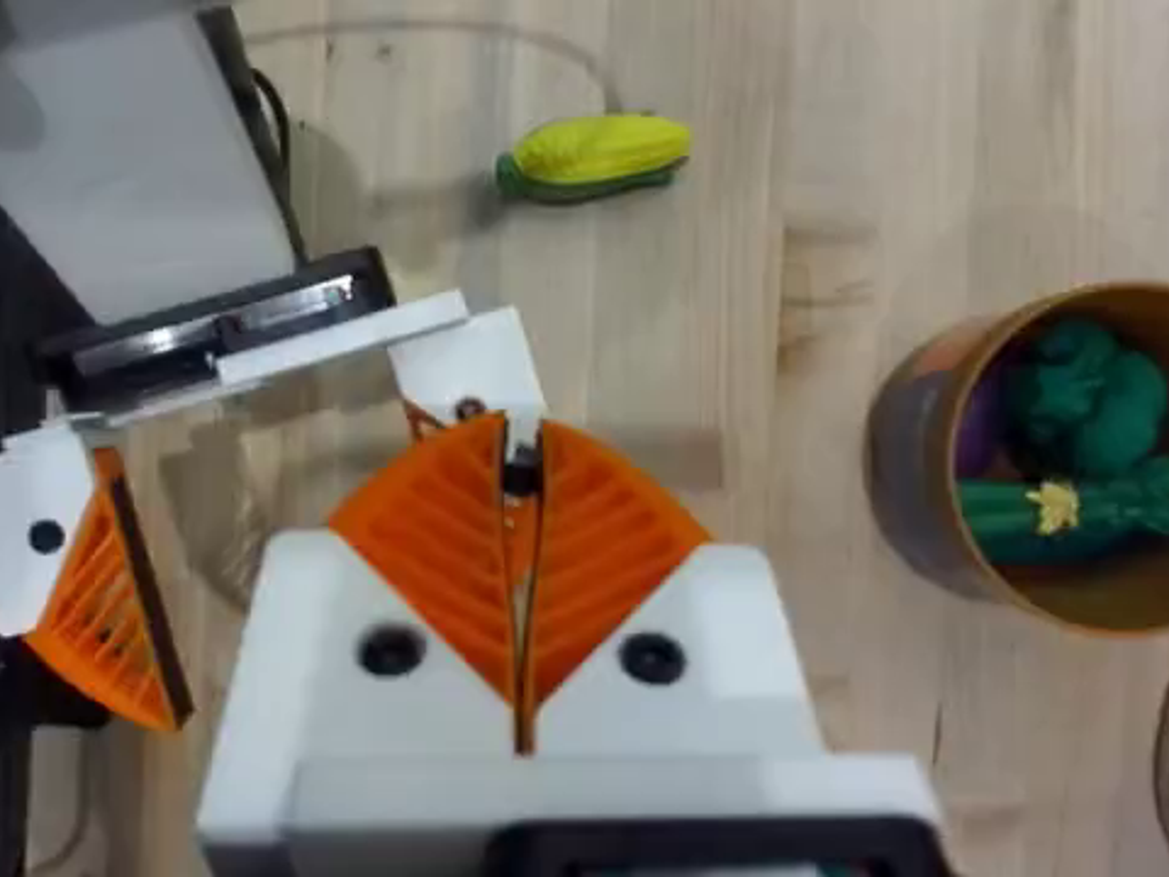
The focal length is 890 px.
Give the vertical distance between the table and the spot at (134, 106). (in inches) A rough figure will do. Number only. 10
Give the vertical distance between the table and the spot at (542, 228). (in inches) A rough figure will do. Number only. 0
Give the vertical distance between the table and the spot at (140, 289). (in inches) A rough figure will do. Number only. 8
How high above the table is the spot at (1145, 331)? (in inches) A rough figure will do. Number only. 3
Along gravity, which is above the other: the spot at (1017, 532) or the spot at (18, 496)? spot at (18, 496)
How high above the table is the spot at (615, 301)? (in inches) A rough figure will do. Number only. 0
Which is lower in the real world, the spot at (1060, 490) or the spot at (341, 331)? spot at (1060, 490)
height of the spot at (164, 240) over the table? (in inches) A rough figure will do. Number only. 9
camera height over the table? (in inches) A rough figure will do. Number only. 17
